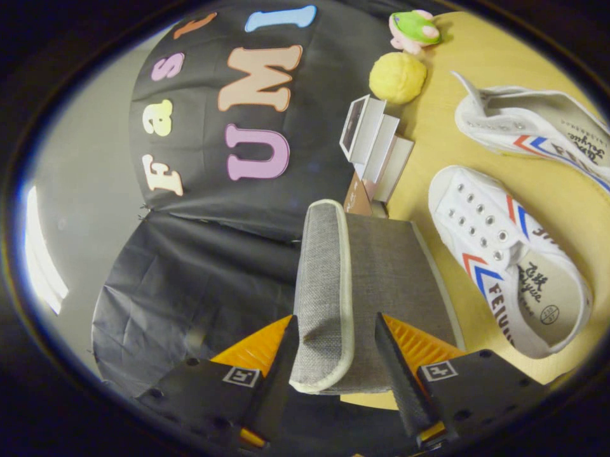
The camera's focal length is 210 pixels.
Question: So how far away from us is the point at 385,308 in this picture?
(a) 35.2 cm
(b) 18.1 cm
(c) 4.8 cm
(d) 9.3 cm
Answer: (b)

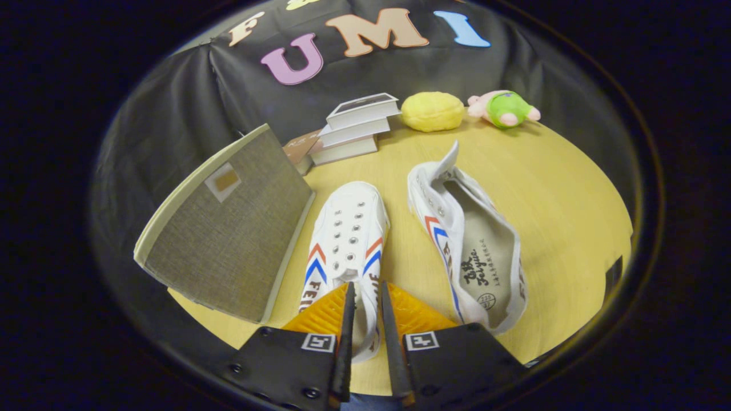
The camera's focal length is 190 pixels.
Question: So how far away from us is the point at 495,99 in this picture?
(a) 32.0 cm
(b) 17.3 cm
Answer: (a)

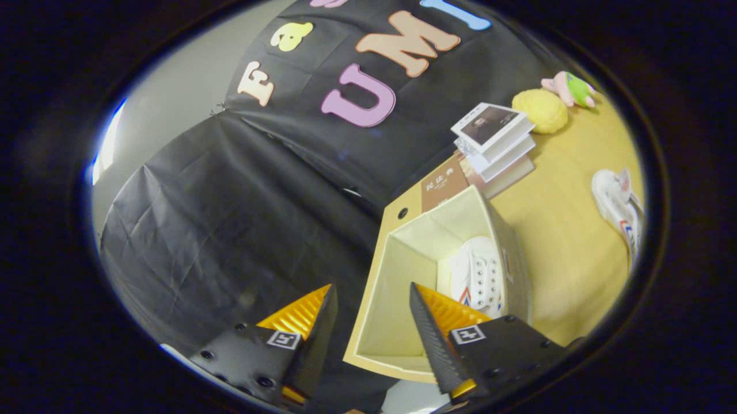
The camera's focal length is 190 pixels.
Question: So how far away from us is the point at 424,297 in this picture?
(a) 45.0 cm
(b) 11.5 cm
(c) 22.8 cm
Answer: (b)

